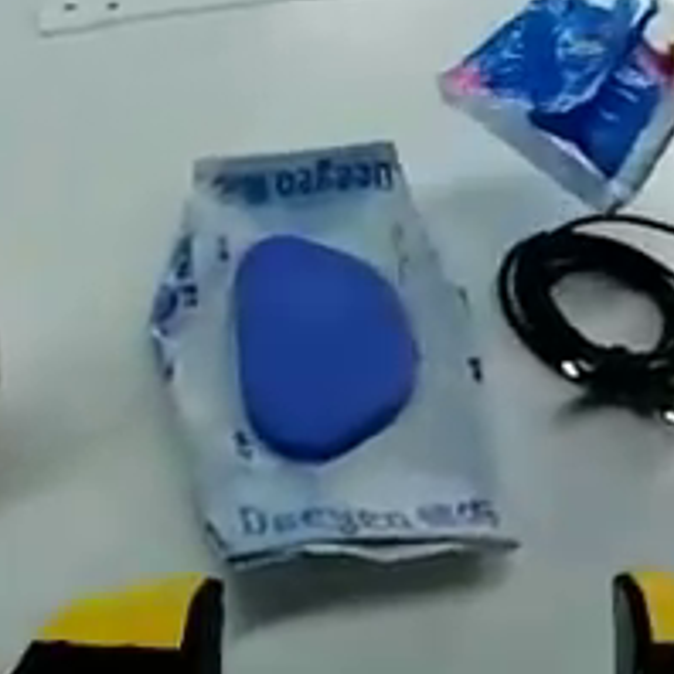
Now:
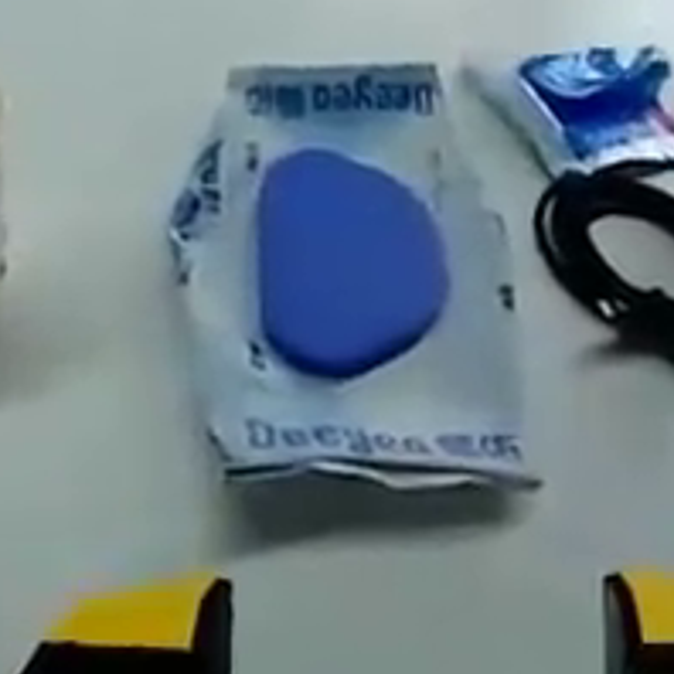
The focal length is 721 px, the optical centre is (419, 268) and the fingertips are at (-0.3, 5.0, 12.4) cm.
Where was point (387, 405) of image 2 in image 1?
[368, 482]
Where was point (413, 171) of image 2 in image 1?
[377, 250]
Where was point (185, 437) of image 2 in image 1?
[182, 526]
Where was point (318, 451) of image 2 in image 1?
[307, 533]
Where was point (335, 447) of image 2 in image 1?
[322, 529]
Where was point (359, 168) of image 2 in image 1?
[325, 250]
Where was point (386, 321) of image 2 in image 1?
[362, 401]
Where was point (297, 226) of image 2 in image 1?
[272, 314]
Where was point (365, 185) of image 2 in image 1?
[333, 267]
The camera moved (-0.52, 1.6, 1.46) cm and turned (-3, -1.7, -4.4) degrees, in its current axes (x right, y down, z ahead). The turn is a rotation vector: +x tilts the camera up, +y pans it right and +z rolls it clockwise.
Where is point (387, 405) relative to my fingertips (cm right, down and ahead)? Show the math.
Same point in image 1: (368, 482)
Lens distortion: too large to triangulate
Depth ≈ 23.7 cm
Right of the camera = (x - centre x) * depth / focal length = (387 - 419) * 23.7 / 721 = -1.1 cm
Down from the camera = (y - centre y) * depth / focal length = (405 - 268) * 23.7 / 721 = 4.5 cm
From the fingertips = (right, down, depth) - fingertips = (-1.1, 4.5, 23.7) - (-0.3, 5.0, 12.4) = (-0.8, -0.5, 11.3) cm
Would the fingertips close on that exact spot? no
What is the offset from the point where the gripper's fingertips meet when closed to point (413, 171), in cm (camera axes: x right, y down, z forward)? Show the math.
Same point in image 1: (377, 250)
Lens distortion: small
Without the rotation = (377, 250) rotated by (3, 1.7, 4.4) degrees = (401, 210)
Disparity in y = 210 - 171 = 39 px
Pixels from centre = 210 - 268 = -58 px
Depth = (focal length * move down - pixels from centre * move ahead) / disparity = (721 * 1.6 - (-58) * 1.46) / 39 = (1153.6 - (-84.68)) / 39 = 1238.28 / 39 = 31.8 cm
Right of the camera = (x - centre x) * depth / focal length = (413 - 419) * 31.8 / 721 = -0.3 cm
Down from the camera = (y - centre y) * depth / focal length = (171 - 268) * 31.8 / 721 = -4.3 cm
From the fingertips = (right, down, depth) - fingertips = (-0.3, -4.3, 31.8) - (-0.3, 5.0, 12.4) = (0.0, -9.3, 19.4) cm
Would the fingertips close on that exact spot? no
